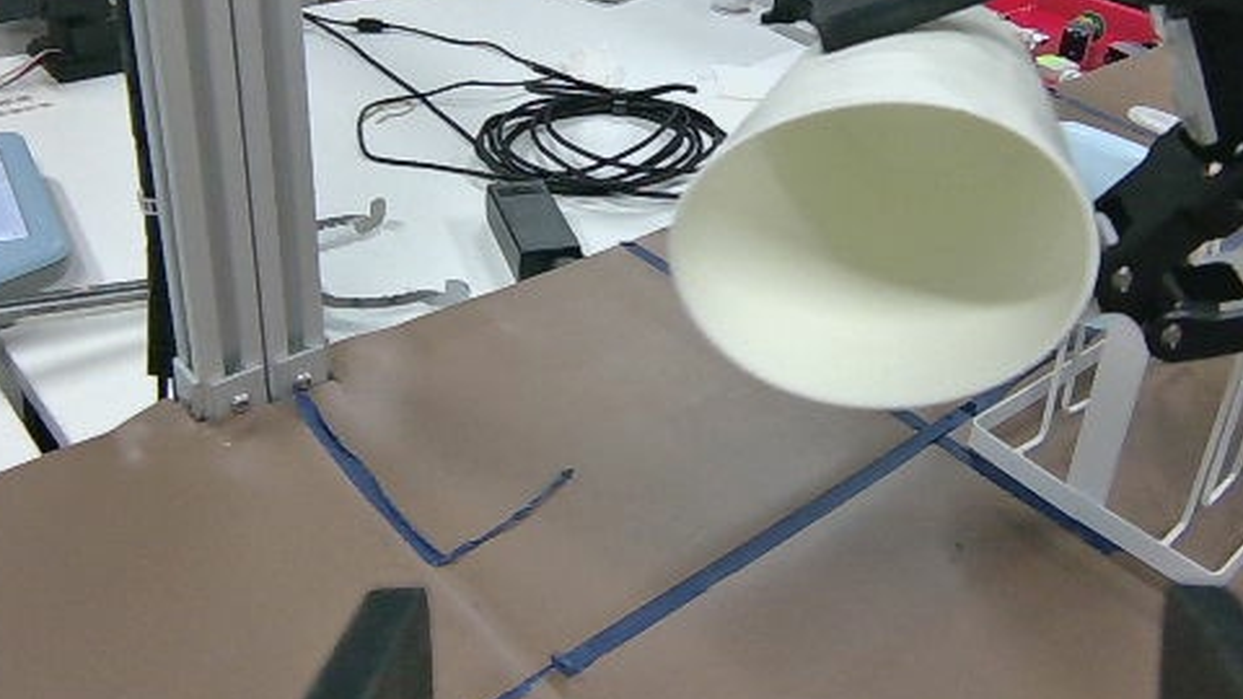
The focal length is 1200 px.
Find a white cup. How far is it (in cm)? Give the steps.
Position in the image: (881, 244)
Endpoints: (683, 303), (1068, 155)
Apparent size = √((1068 − 683)² + (303 − 155)²) = 412 px
Real size ≈ 9.7 cm
Depth = focal length × real size / apparent size = 1200 × 9.7 / 412 = 28.3 cm
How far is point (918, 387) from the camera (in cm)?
28.5
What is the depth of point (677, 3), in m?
1.418
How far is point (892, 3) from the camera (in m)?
0.284
